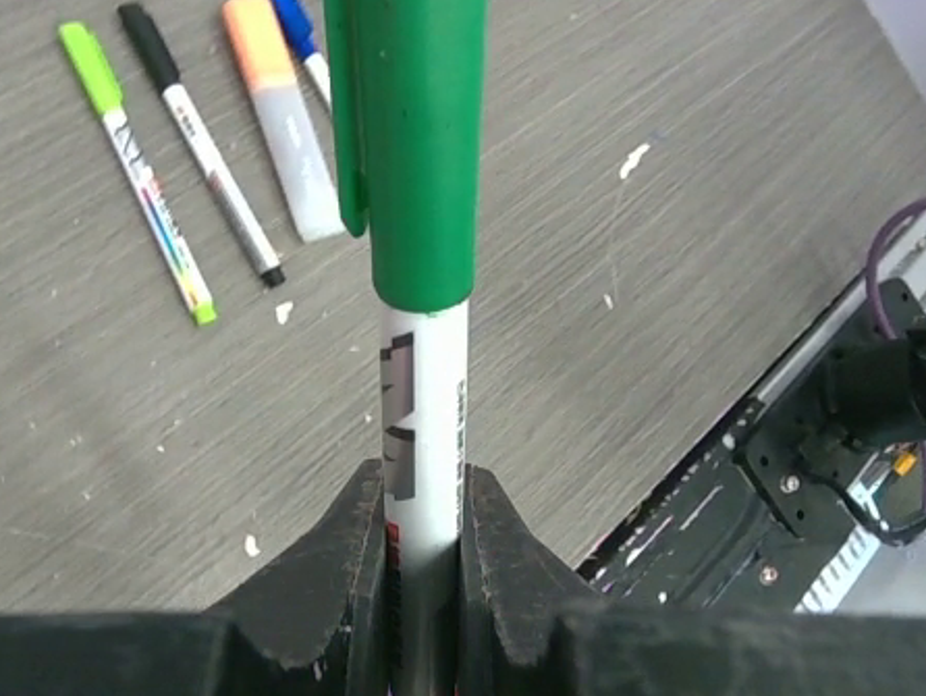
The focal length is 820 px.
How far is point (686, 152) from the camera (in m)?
0.497
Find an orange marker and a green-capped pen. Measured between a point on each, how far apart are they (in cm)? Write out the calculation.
Orange marker: at (252, 21), depth ≈ 37.3 cm
Green-capped pen: at (86, 52), depth ≈ 34.8 cm
Offset across the image ≈ 7.1 cm
Depth offset = 37.3 - 34.8 = 2.5 cm
Total distance = sqrt(offset across the image^2 + depth offset^2) = sqrt(7.1^2 + 2.5^2) = 7.5 cm
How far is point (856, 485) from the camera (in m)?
0.508
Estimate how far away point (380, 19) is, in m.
0.069
